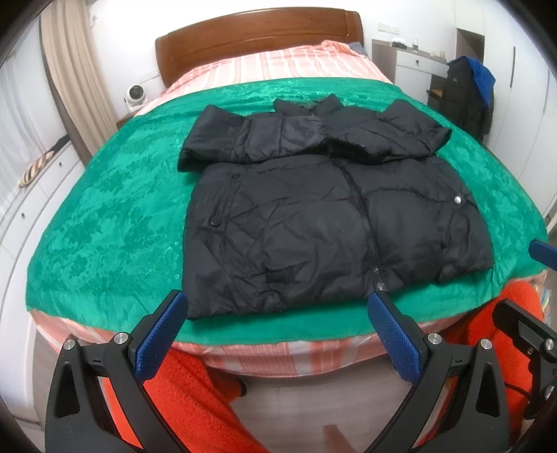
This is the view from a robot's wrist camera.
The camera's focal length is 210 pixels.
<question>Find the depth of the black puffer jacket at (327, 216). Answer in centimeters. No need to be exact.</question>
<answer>26 cm</answer>
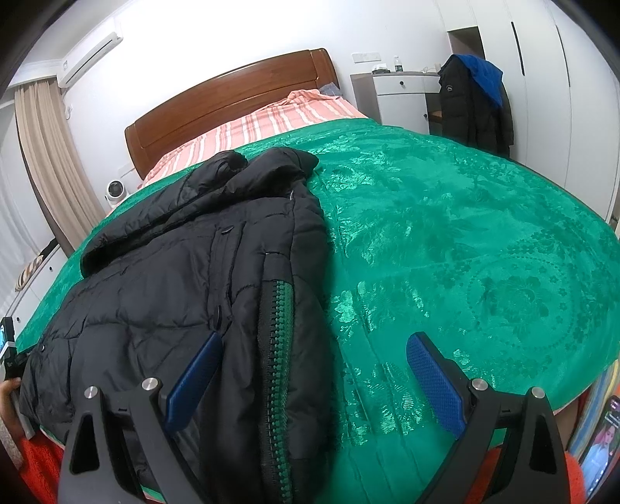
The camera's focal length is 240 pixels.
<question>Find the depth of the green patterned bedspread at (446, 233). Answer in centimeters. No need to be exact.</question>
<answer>20 cm</answer>
